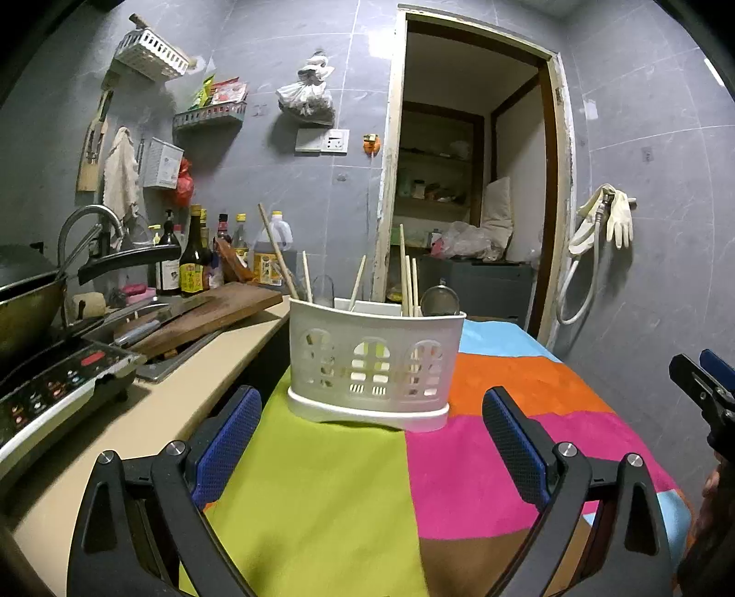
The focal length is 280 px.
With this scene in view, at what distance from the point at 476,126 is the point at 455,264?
1467mm

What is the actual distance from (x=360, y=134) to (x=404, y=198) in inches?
53.00

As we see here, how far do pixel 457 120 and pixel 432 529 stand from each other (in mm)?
2481

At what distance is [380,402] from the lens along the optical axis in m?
0.276

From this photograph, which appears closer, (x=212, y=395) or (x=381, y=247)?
(x=212, y=395)

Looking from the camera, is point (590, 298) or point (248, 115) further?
point (590, 298)

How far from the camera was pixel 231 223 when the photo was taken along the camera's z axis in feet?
2.772

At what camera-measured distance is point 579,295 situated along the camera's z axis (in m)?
0.894

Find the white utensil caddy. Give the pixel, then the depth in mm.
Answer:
[374, 364], 268 mm

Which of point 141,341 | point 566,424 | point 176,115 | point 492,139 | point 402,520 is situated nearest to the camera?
point 402,520

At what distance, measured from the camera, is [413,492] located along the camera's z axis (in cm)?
19.6

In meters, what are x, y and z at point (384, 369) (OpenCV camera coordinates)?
(0.015, 0.058, 0.269)

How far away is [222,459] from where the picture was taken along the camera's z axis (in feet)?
0.239

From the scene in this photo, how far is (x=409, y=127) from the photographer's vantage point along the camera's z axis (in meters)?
1.910

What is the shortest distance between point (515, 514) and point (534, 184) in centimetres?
162.7

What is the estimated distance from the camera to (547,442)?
2.66 inches

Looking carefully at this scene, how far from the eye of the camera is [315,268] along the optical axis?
897mm

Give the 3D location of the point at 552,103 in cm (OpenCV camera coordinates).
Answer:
(80.0, -90.0, 77.5)

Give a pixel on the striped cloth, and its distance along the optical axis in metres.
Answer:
(321, 496), 0.184 metres
